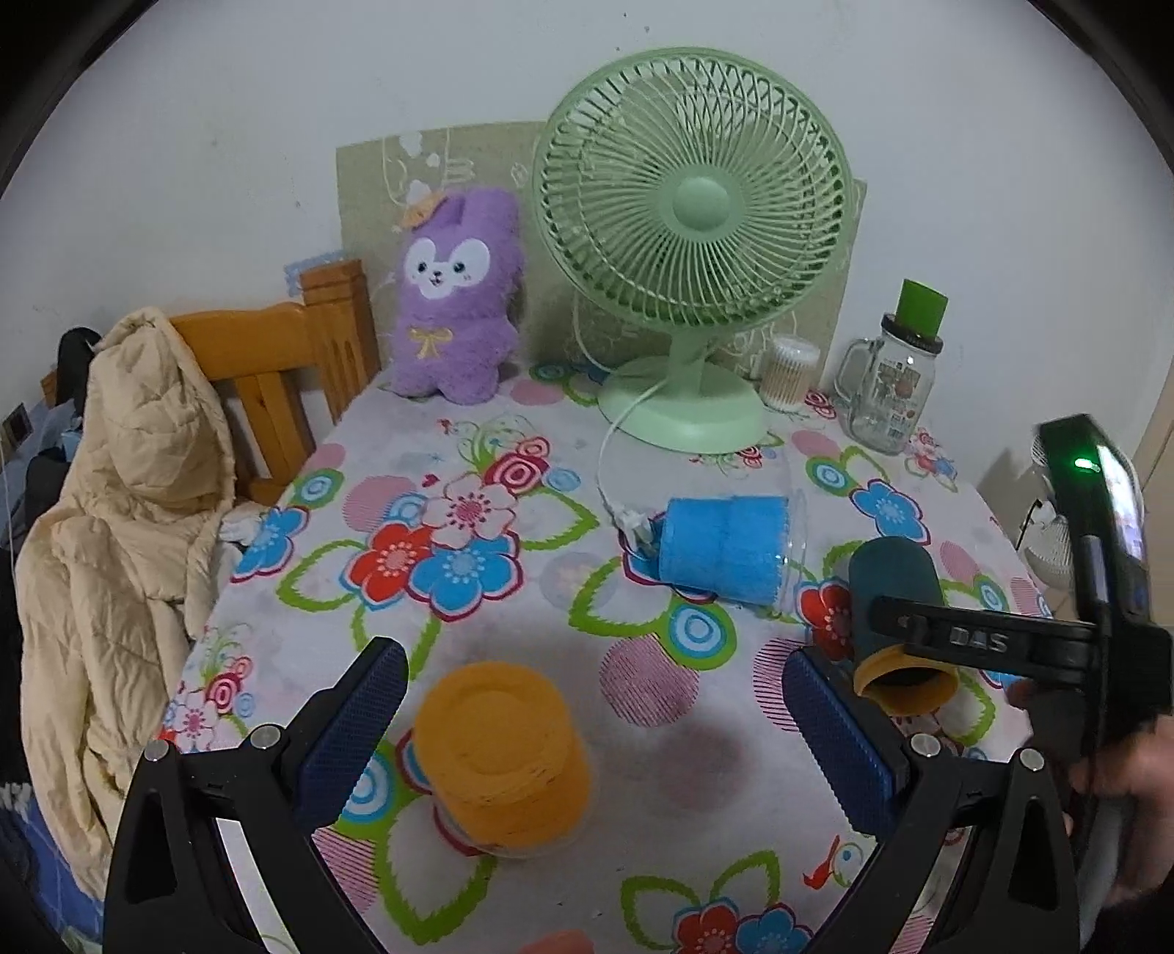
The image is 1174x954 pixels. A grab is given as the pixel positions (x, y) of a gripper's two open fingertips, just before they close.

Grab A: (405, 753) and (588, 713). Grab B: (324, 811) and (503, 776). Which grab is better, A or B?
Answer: A

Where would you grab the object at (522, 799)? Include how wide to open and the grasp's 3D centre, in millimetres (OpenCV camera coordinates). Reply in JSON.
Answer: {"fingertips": [[413, 795], [595, 729]], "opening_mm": 77, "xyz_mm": [-33, 96, 149]}

